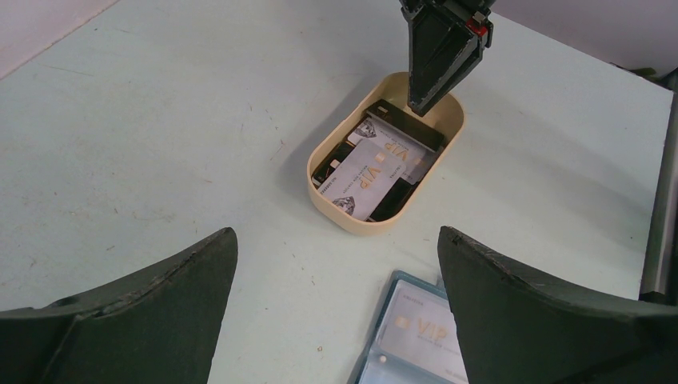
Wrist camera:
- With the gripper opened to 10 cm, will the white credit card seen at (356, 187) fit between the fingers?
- yes
